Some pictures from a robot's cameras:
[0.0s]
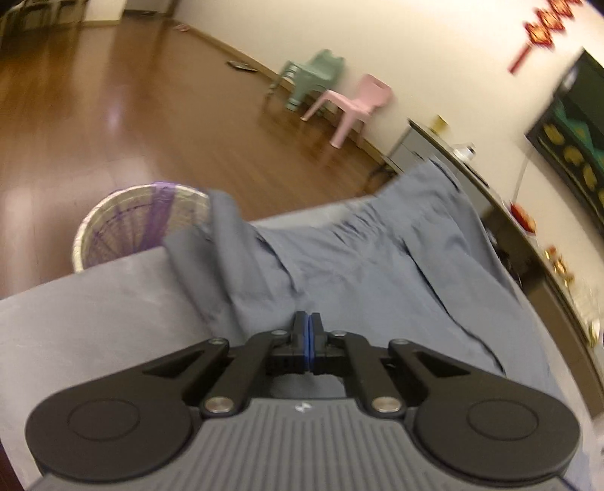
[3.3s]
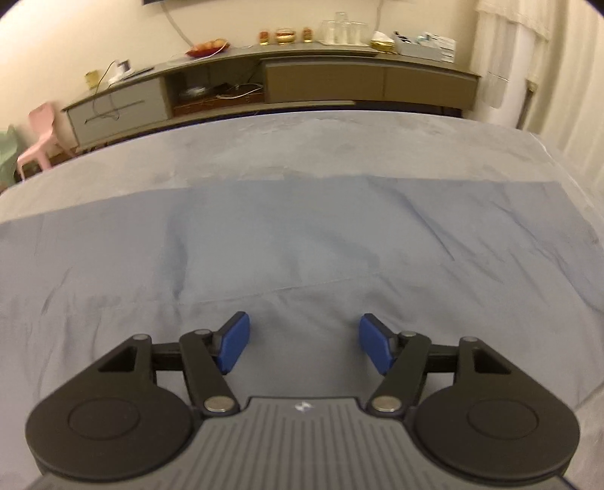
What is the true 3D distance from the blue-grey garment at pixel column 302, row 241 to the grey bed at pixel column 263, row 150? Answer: Straight line: 15 centimetres.
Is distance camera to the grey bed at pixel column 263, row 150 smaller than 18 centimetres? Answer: no
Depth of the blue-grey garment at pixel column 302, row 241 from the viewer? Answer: Maybe 21 centimetres.
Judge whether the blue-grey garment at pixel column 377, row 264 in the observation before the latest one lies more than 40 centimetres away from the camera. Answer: no
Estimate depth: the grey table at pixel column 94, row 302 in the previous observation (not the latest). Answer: 12 centimetres or so.
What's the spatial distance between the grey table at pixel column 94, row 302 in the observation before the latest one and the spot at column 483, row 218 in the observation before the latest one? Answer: My estimate is 154 centimetres.
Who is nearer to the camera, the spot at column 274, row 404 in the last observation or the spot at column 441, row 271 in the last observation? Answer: The spot at column 274, row 404 in the last observation is nearer the lens.
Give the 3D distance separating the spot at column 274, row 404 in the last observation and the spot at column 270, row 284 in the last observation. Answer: Around 12 centimetres, point to point.
